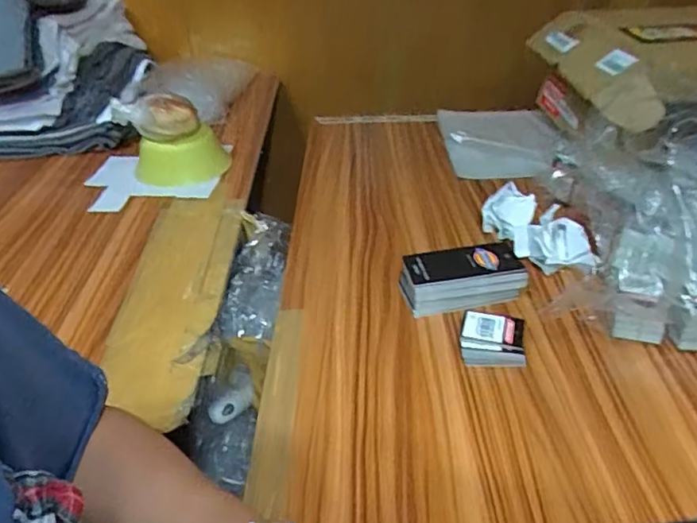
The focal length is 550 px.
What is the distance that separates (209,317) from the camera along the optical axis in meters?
0.535

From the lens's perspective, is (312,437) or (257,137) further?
(257,137)

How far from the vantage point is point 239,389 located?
565 millimetres

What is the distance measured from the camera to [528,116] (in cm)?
92.1

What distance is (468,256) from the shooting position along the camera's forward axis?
0.548 meters

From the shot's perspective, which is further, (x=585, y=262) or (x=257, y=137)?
(x=257, y=137)

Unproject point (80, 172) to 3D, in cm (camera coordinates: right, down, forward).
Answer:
(-41.8, -13.9, 86.2)

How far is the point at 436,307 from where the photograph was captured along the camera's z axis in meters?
0.530

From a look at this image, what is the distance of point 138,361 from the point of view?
1.636 feet

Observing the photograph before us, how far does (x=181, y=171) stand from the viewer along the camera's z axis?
2.525 feet

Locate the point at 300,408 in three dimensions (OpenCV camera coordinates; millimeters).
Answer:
(-37, 115, 429)

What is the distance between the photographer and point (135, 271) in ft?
2.014

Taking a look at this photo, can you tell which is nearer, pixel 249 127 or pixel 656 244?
pixel 656 244

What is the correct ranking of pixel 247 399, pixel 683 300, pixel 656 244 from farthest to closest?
1. pixel 247 399
2. pixel 656 244
3. pixel 683 300

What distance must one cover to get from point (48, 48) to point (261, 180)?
1.246 feet

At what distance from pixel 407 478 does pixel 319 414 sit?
0.081 metres

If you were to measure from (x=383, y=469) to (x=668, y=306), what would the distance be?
27.4cm

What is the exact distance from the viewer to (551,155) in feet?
2.326

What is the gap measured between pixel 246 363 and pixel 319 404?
15.2 cm

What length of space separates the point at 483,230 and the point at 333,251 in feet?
0.581

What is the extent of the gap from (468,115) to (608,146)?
1.364ft

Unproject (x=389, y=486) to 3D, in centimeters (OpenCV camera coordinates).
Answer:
(2.9, 15.8, 38.7)

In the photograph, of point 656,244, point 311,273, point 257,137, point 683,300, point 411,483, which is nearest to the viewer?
point 411,483
